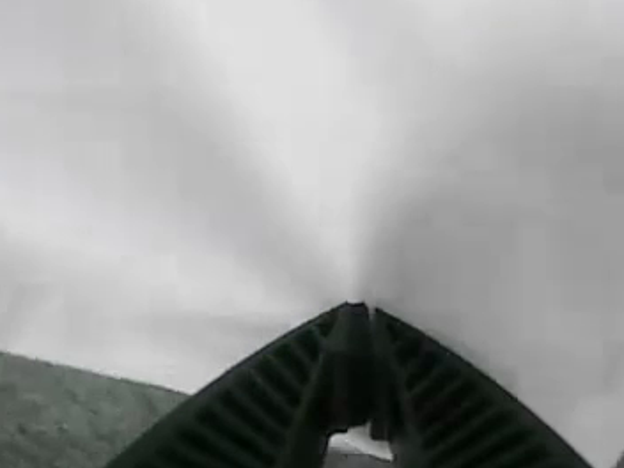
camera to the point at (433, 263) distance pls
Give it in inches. 5.6
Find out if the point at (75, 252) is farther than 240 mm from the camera Nope
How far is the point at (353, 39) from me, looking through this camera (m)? 0.130
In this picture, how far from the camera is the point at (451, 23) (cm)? 12.5
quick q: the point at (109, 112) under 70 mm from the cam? Nope
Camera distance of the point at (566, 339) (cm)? 14.7
